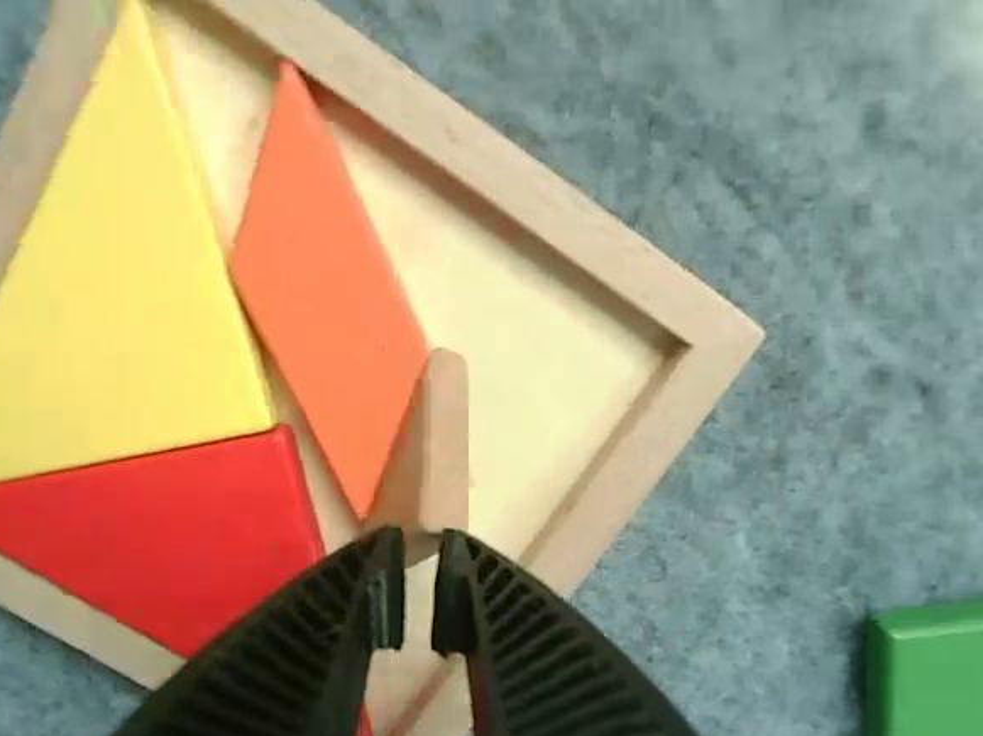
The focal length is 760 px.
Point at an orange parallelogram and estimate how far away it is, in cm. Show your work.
Pixel: (325, 288)
Edge pixels: (251, 323), (389, 259)
Size in pixels = √((389 − 251)² + (323 − 259)²) = 152 px
Real size ≈ 2.6 cm
Distance from the camera = focal length × real size / size in pixels = 760 × 2.6 / 152 = 13.0 cm
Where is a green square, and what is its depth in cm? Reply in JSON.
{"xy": [924, 694], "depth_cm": 14.7}
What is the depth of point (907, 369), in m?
0.142
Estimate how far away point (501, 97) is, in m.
0.129
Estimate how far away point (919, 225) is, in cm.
13.6
